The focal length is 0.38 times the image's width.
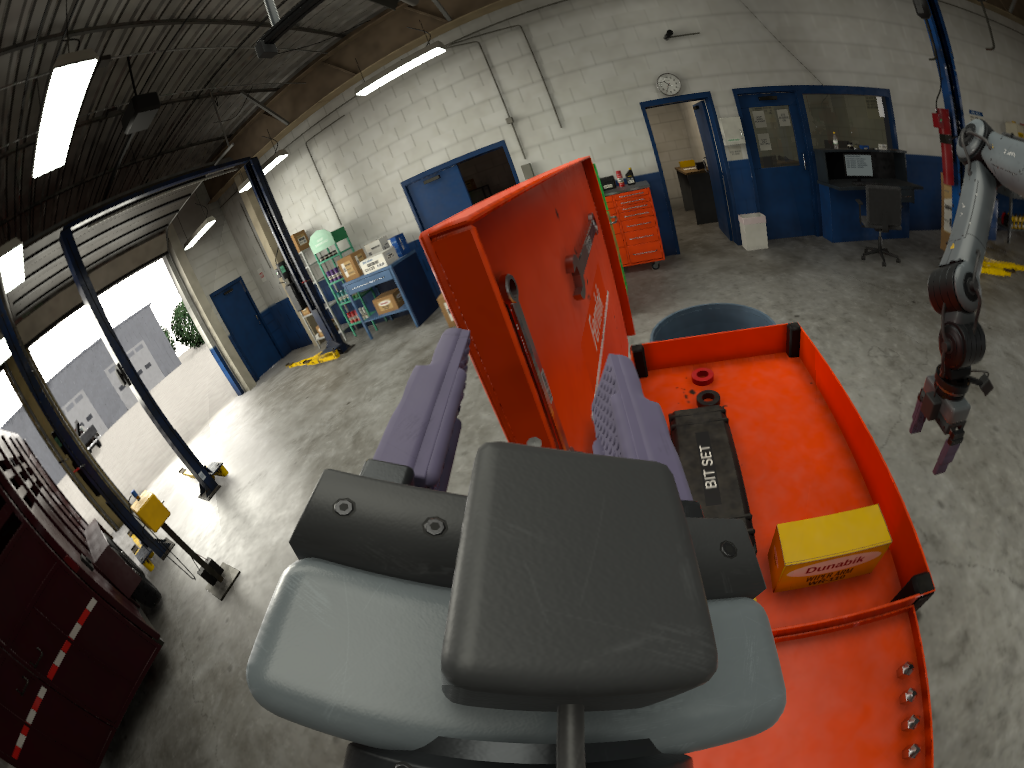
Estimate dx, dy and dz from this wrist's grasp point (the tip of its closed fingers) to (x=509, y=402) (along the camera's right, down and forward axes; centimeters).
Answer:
(-1.1, 1.7, 7.8)

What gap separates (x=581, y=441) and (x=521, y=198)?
264 mm

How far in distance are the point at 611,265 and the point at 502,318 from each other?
0.87 m

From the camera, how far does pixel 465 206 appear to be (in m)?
5.00

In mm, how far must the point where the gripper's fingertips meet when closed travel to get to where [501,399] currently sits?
81

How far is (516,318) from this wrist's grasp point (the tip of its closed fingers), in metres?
0.12

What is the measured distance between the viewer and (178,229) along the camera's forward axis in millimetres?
4982

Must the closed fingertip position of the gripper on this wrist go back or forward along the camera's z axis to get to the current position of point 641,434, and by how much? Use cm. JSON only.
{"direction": "back", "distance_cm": 4.6}

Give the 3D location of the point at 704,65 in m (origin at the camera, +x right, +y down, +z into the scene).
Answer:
(2.267, -3.750, 3.050)

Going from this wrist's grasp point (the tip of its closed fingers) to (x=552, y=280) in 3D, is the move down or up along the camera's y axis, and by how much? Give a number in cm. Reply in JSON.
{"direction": "up", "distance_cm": 10.4}

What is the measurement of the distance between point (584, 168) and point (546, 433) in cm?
84.2

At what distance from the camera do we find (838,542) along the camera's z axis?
40.9 cm

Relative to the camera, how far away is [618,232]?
13.591 ft

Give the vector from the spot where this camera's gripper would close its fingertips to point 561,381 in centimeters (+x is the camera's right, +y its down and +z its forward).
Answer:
(3.9, 0.3, 21.9)

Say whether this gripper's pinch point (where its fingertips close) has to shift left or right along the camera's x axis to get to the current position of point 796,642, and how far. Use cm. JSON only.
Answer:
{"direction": "right", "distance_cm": 39.5}

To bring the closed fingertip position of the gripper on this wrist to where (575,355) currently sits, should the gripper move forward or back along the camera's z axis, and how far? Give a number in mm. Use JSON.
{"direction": "forward", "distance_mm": 289}

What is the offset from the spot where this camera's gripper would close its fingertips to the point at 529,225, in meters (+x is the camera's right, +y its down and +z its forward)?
(0.008, -0.147, 0.194)

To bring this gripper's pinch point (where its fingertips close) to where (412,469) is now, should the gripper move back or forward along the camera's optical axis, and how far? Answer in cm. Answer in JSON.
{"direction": "back", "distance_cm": 7.0}

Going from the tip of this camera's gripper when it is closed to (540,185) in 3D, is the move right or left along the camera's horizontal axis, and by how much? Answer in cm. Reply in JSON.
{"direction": "right", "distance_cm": 2.5}

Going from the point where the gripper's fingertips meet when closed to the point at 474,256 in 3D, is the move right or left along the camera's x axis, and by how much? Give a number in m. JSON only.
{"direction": "left", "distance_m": 0.028}
